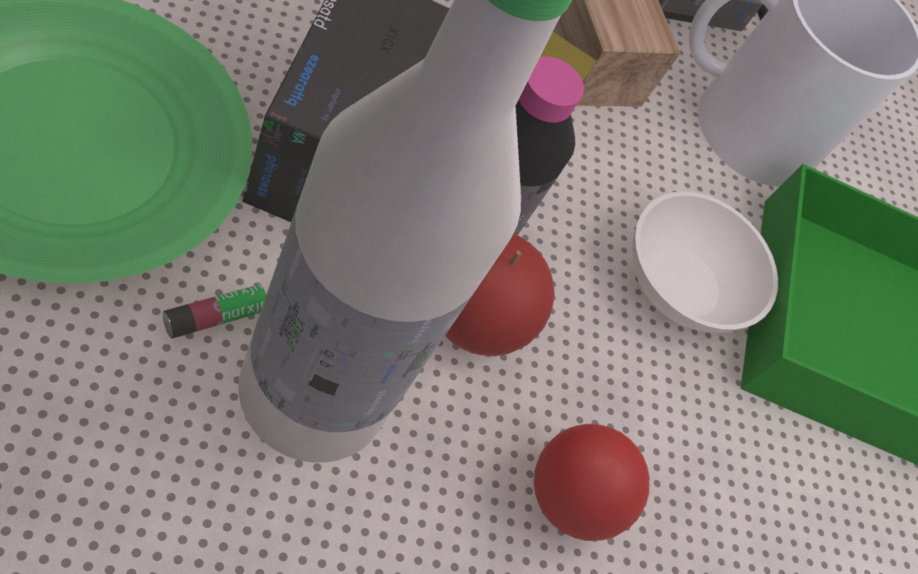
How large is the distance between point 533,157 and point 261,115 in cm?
17.1

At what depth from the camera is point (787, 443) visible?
1.965ft

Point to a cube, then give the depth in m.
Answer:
(620, 48), 0.634 m

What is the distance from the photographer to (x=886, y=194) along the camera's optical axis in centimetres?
73.3

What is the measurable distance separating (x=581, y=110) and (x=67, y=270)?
1.113 ft

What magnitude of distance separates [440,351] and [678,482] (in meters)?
0.147

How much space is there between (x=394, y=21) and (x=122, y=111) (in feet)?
0.504

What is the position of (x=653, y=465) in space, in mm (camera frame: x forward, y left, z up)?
(563, -105, -96)

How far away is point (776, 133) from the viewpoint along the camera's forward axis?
65.9 centimetres

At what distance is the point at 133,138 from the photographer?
55.4 centimetres

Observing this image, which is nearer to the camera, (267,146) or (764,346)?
(267,146)

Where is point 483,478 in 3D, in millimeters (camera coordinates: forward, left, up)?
(526, -12, -97)

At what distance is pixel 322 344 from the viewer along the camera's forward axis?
40.5 centimetres

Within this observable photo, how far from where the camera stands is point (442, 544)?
503mm

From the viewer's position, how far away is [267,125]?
1.652 feet

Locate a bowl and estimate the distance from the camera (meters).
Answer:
(703, 263), 0.640 meters

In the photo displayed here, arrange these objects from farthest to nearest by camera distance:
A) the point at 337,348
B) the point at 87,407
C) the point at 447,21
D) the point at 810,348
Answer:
the point at 810,348
the point at 87,407
the point at 337,348
the point at 447,21

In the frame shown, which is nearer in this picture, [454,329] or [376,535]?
[376,535]

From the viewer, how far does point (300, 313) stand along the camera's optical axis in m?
0.401
